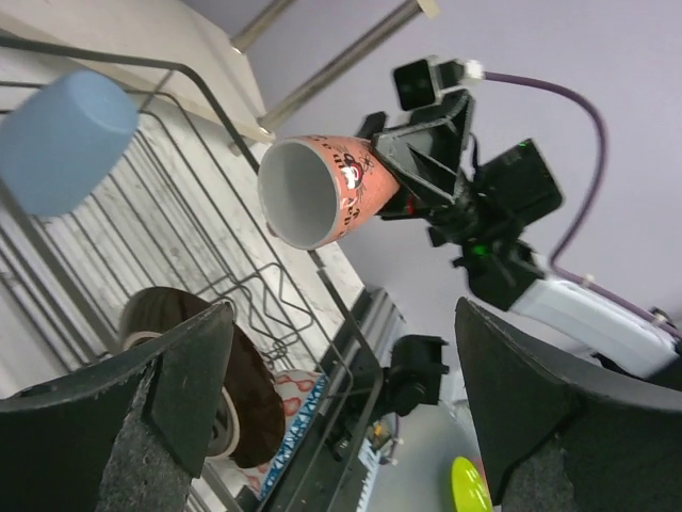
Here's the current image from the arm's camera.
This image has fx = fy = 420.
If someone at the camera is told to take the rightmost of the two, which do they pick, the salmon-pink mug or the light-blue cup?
the salmon-pink mug
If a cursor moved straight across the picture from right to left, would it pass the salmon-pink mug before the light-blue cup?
yes
